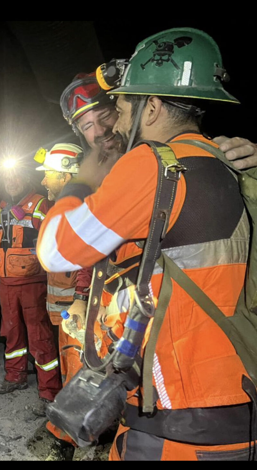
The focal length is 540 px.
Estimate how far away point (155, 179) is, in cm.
114.9
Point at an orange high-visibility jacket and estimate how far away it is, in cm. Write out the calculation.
Location: (192, 249)
Edge pixels: (122, 157), (226, 404)
Apparent span = √((226 − 122)² + (404 − 157)²) = 268 px
Physical span ≈ 59.2 cm
Depth = focal length × physical span / apparent span = 540 × 59.2 / 268 = 119.3 cm
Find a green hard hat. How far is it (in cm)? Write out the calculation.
Location: (177, 67)
Edge pixels: (127, 67), (225, 70)
Apparent span = √((225 − 127)² + (70 − 67)²) = 98 px
Physical span ≈ 23.7 cm
Depth = focal length × physical span / apparent span = 540 × 23.7 / 98 = 130.6 cm
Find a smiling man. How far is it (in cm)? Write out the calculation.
Location: (91, 115)
Edge pixels: (75, 77), (114, 161)
Apparent span = √((114 − 75)² + (161 − 77)²) = 93 px
Physical span ≈ 33.9 cm
Depth = focal length × physical span / apparent span = 540 × 33.9 / 93 = 196.8 cm
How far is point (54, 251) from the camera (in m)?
1.19
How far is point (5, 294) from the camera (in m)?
2.84
